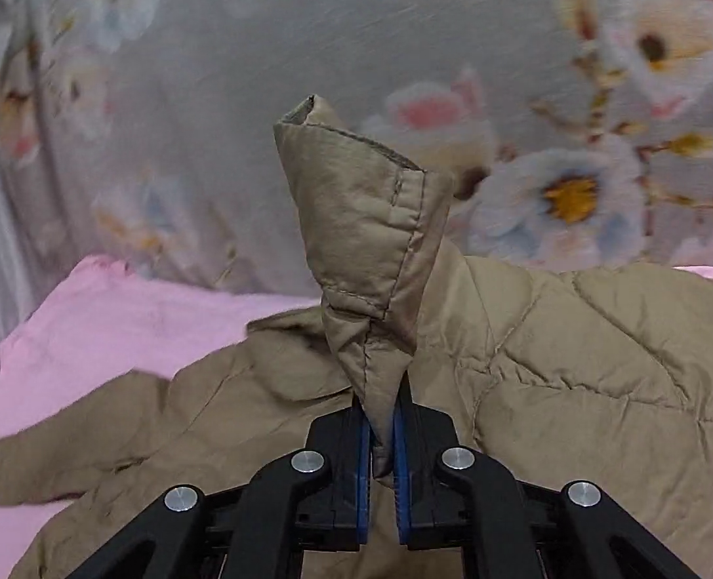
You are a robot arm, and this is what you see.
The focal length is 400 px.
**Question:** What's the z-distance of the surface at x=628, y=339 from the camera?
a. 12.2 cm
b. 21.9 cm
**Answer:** b

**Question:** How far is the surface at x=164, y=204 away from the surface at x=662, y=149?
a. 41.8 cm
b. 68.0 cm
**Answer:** b

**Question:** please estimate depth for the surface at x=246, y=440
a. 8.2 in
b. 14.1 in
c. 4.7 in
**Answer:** b

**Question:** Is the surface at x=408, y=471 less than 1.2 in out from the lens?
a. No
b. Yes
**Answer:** a

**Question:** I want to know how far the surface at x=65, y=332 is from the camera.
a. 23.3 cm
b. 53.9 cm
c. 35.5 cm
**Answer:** b

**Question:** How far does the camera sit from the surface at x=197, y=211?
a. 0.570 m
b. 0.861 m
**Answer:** a

